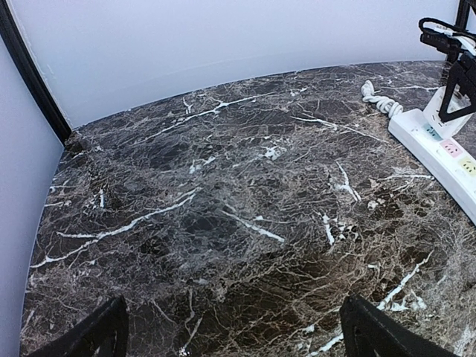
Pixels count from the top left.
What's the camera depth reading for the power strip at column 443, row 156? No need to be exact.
28cm

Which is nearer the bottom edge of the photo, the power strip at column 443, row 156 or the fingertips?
the fingertips

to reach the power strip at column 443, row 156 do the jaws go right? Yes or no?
yes

